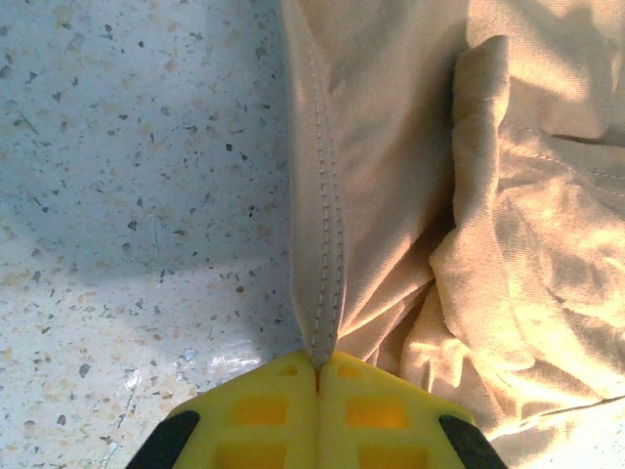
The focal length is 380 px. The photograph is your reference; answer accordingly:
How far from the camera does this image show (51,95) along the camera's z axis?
99mm

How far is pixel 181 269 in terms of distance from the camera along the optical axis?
118mm

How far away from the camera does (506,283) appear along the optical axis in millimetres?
115

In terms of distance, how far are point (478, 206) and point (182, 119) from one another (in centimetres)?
8.7

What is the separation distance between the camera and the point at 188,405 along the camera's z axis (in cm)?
6.5

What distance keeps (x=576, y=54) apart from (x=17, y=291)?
0.641 feet

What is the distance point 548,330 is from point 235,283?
0.116 m

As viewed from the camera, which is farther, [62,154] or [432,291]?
[432,291]

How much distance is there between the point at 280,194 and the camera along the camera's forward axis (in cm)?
12.0

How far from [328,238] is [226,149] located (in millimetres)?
40

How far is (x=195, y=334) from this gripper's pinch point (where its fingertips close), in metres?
0.050

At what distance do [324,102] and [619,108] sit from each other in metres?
0.117

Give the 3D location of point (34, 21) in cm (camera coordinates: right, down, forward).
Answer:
(-7.0, -5.4, 9.5)

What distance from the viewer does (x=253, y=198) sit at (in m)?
0.118

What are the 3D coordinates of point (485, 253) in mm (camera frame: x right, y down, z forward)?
(51, 6, 110)

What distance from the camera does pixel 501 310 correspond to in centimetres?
11.7

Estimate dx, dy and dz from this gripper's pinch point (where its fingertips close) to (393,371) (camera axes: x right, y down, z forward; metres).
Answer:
(0.028, 0.016, 0.046)

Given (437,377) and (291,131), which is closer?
(291,131)

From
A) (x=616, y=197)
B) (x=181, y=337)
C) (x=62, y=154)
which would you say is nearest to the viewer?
(x=62, y=154)

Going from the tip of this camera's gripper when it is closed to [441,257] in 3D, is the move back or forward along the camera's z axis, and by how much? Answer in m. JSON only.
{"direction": "forward", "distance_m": 0.020}

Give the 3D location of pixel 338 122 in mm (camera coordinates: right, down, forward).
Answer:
(8, -34, 116)

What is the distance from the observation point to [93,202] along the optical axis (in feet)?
0.353

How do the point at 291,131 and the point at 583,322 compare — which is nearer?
the point at 291,131

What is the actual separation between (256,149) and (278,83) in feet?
0.067

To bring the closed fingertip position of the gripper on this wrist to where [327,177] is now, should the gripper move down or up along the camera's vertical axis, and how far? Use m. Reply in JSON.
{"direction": "up", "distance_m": 0.051}

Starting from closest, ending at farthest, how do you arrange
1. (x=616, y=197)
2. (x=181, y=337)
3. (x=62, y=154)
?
(x=62, y=154), (x=181, y=337), (x=616, y=197)

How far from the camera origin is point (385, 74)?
115 mm
